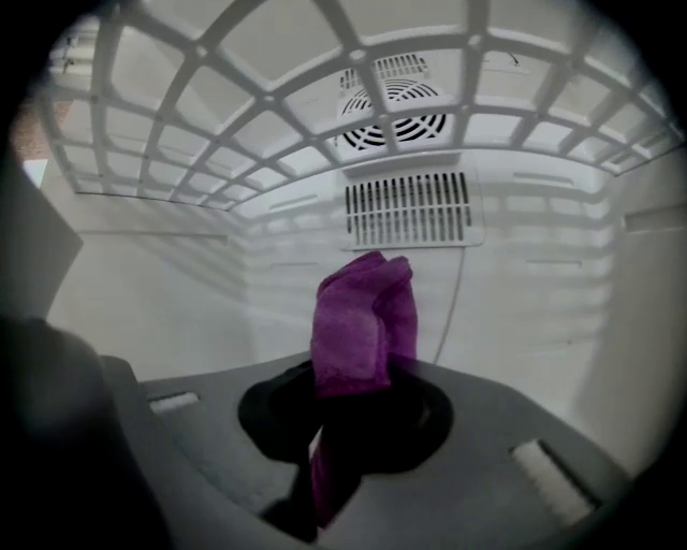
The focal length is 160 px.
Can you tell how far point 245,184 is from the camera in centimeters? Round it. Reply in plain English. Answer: Point 245,184 is at a depth of 10 centimetres.
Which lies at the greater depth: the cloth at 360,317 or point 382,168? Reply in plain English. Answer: Of the cloth at 360,317 and point 382,168, the camera is farther from point 382,168.
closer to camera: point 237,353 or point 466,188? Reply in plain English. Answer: Checking point 237,353 against point 466,188, the one with less depth is point 466,188.
